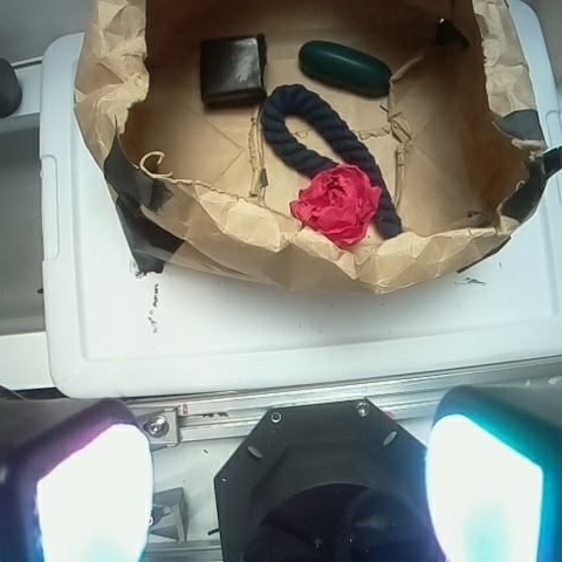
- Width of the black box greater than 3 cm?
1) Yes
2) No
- 1
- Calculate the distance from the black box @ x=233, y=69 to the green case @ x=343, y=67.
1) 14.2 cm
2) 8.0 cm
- 2
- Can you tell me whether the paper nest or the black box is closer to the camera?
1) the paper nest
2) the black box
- 1
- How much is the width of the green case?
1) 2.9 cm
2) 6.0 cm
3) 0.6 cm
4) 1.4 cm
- 1
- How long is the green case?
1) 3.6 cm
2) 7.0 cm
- 2
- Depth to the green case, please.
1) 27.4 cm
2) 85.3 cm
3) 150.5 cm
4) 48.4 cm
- 1
